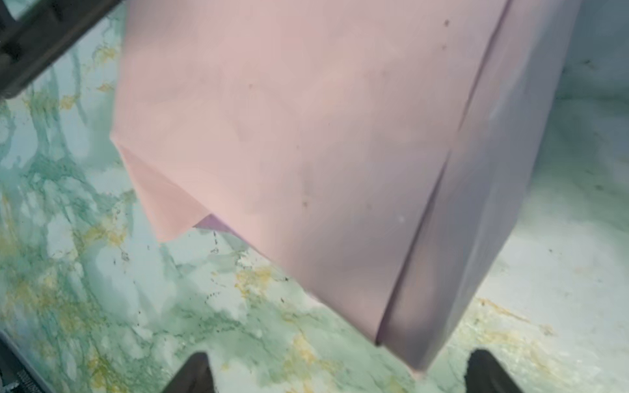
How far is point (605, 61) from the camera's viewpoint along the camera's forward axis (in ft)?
0.429

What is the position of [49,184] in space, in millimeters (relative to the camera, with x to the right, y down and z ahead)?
(-224, -13, 385)

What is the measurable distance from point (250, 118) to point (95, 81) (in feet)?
0.829

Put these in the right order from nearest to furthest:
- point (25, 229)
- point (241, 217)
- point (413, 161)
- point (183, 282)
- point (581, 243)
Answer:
point (413, 161) → point (241, 217) → point (581, 243) → point (183, 282) → point (25, 229)

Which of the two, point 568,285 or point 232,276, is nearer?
point 568,285

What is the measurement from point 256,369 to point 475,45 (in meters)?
0.219

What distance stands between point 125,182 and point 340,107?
0.830 feet

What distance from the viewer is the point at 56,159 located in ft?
1.219

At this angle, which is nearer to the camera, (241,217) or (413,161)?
(413,161)

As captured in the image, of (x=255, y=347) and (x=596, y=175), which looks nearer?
(x=596, y=175)

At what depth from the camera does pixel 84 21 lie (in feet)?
0.354

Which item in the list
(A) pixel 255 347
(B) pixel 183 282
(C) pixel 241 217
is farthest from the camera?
(B) pixel 183 282

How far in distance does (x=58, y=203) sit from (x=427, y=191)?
36.9 centimetres

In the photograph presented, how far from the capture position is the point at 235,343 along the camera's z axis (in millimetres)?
265

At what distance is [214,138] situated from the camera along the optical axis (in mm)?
128

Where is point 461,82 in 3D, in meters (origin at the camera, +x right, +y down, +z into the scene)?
(0.030, -0.022, 0.084)

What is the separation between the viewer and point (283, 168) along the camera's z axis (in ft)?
0.370

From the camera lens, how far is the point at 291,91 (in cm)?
10.7

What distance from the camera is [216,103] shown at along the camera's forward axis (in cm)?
12.5

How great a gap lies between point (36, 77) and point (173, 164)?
0.146 feet

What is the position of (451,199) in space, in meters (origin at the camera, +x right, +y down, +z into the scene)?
(0.029, 0.000, 0.091)

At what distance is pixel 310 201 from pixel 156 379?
0.261 meters

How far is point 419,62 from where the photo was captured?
3.43 inches
